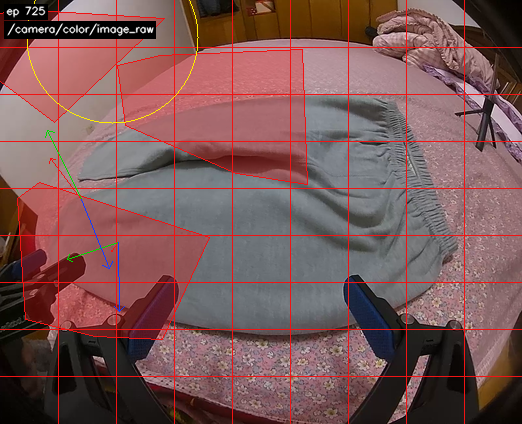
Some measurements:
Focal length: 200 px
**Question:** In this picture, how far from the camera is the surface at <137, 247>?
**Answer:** 200 millimeters

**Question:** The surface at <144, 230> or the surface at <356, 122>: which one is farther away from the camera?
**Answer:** the surface at <356, 122>

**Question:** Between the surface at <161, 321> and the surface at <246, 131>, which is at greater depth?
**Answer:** the surface at <246, 131>

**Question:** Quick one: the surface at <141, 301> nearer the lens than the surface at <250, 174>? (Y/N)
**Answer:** Y

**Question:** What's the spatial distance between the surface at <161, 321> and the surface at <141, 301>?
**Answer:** 15 millimeters

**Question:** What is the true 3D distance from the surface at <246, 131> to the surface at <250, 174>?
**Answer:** 81 millimeters

